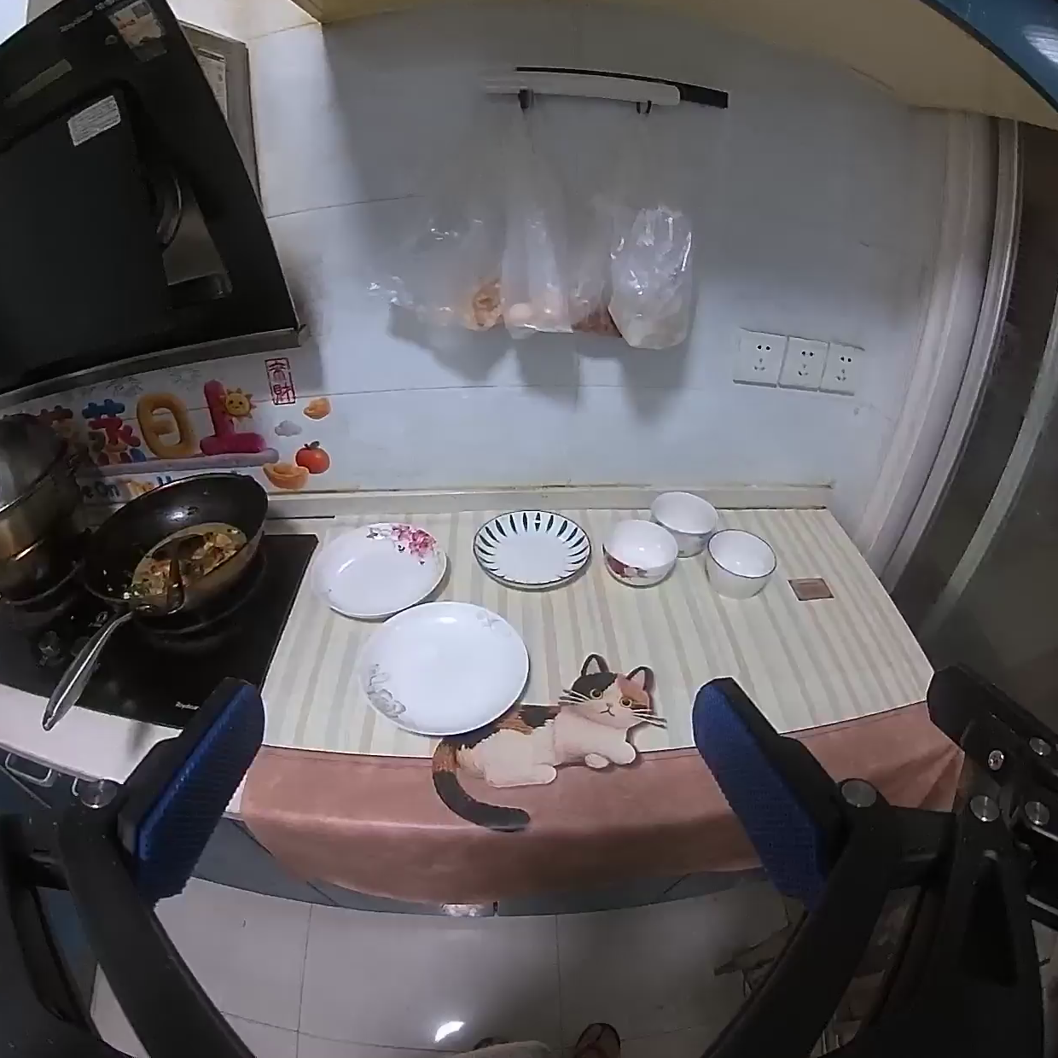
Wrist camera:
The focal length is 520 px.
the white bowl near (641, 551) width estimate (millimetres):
107
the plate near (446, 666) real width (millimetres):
205
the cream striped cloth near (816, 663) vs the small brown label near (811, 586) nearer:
cream striped cloth
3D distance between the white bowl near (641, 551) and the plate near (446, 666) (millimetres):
328
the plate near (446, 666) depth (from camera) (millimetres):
649
